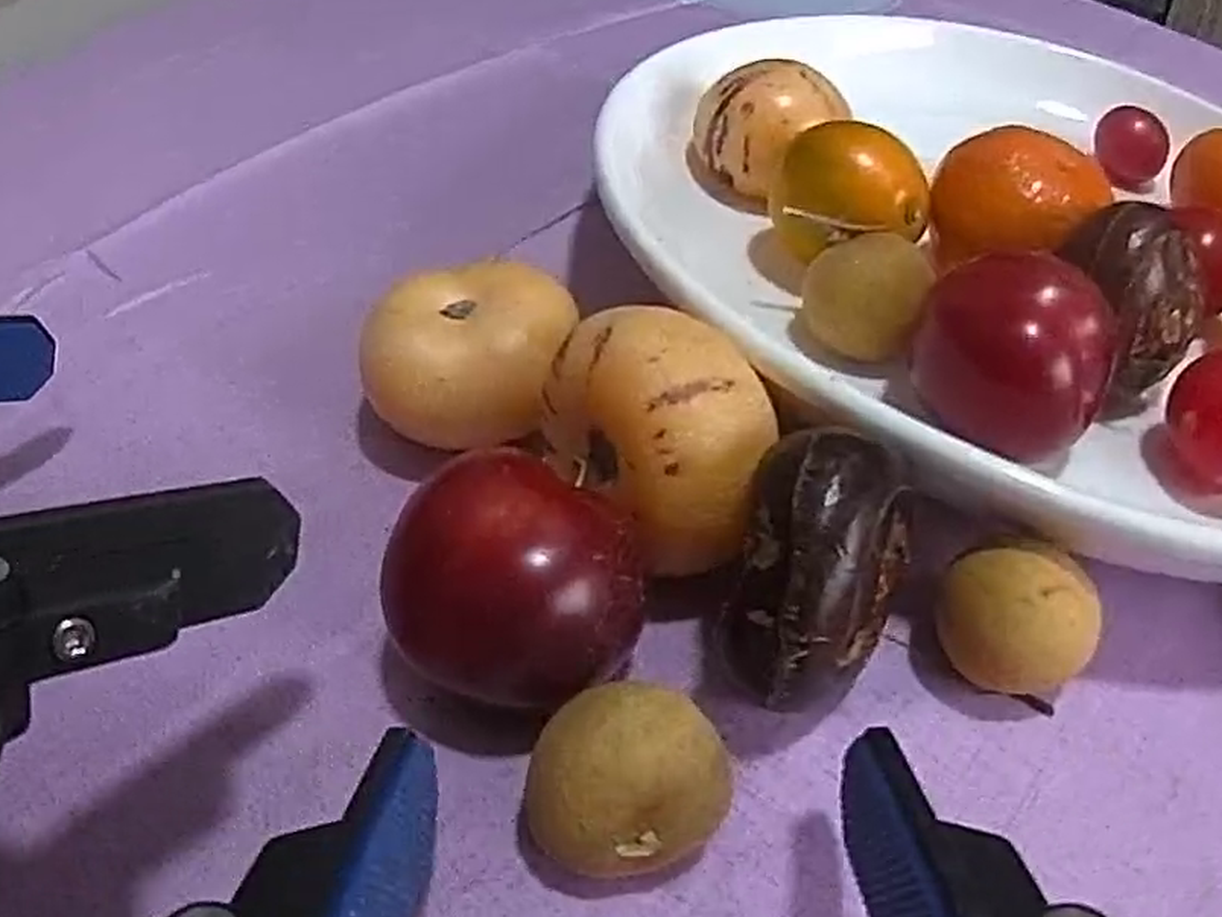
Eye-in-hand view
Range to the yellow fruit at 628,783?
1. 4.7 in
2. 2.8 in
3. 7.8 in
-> 1. 4.7 in
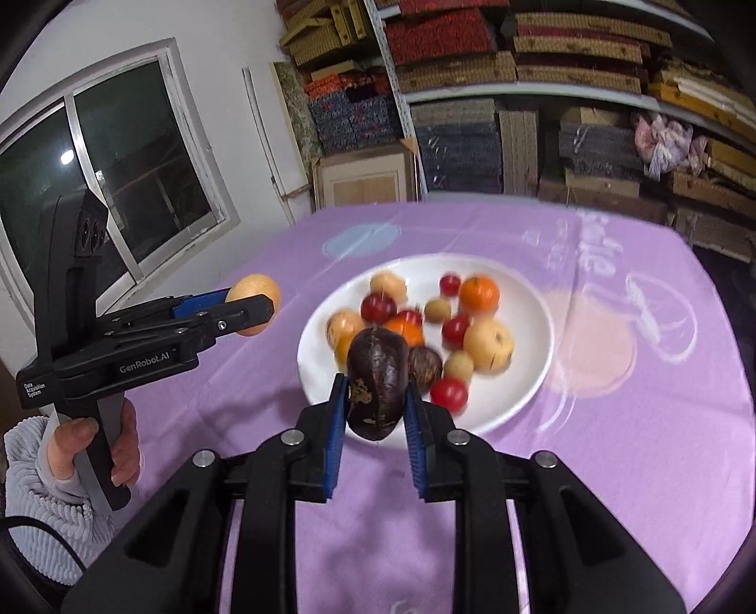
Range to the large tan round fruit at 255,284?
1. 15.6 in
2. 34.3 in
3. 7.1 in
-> 3. 7.1 in
